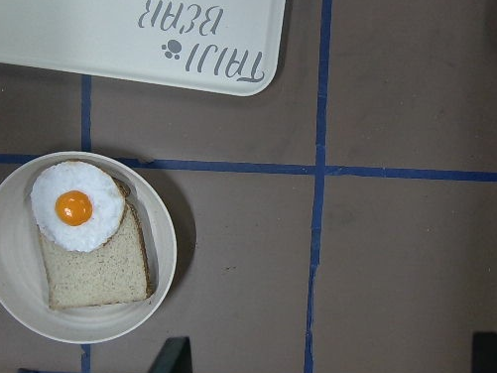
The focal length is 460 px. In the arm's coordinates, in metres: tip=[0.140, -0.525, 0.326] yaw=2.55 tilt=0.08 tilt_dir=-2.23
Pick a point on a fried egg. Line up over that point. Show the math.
Fried egg: pixel (77, 200)
Where the gripper would land: (305, 221)
Gap right in the picture ≈ -0.226 m
Gap up in the picture ≈ 0.029 m
Picture right, in the arm's axes = (cos(yaw), sin(yaw)) = (cos(2.55), sin(2.55)) = (-0.830, 0.558)
Picture up, in the arm's axes = (-sin(yaw), cos(yaw)) = (-0.558, -0.830)
Move = gap right × picture right + gap up × picture up = -0.226 × (-0.830, 0.558) + 0.029 × (-0.558, -0.830) = (0.171, -0.150) m
Goal = tip + move = (0.140, -0.525) + (0.171, -0.150) = (0.311, -0.675) m
Length of the move = √(0.171² + (-0.150)²) = 0.227 m
Already lined up (within 0.02 m)? 0.227 ≥ 0.02, so no
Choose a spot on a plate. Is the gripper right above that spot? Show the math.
Plate: pixel (9, 242)
Where the gripper would land: (305, 221)
Gap right in the picture ≈ -0.311 m
Gap up in the picture ≈ -0.015 m
Picture right, in the arm's axes = (cos(yaw), sin(yaw)) = (cos(2.55), sin(2.55)) = (-0.830, 0.558)
Picture up, in the arm's axes = (-sin(yaw), cos(yaw)) = (-0.558, -0.830)
Move = gap right × picture right + gap up × picture up = -0.311 × (-0.830, 0.558) + (-0.015) × (-0.558, -0.830) = (0.266, -0.161) m
Goal = tip + move = (0.140, -0.525) + (0.266, -0.161) = (0.406, -0.686) m
Length of the move = √(0.266² + (-0.161)²) = 0.311 m
Lined up (within 0.02 m)? 0.311 ≥ 0.02, so no
